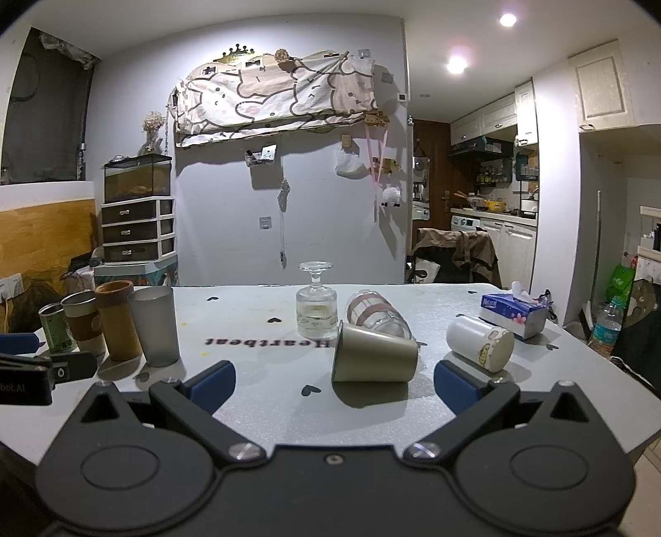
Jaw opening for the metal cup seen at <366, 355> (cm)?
approximately 6.0 cm
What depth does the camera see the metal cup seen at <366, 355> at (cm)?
approximately 35.8 cm
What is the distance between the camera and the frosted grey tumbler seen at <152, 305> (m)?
approximately 0.377 m
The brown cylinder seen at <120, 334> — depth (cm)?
approximately 39.7 cm
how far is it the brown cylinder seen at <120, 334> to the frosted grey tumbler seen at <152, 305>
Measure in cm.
approximately 10.2 cm
